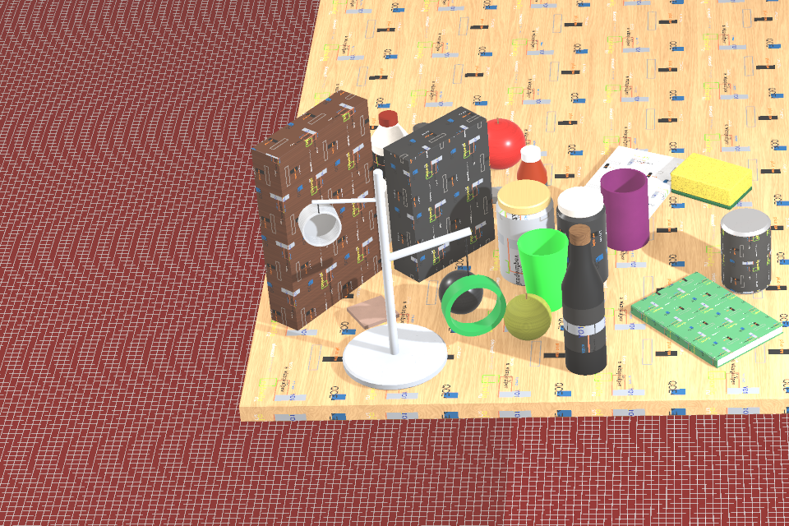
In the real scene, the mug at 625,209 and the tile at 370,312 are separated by 0.42 metres, point to point.
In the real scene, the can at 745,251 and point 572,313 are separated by 0.31 metres, point to point.
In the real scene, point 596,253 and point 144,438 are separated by 1.48 metres, point to point.
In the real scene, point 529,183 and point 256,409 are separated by 0.54 metres, point to point.
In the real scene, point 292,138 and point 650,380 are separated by 0.62 metres, point to point.
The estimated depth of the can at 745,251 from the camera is 4.42 metres.
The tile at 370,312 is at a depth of 4.49 metres.
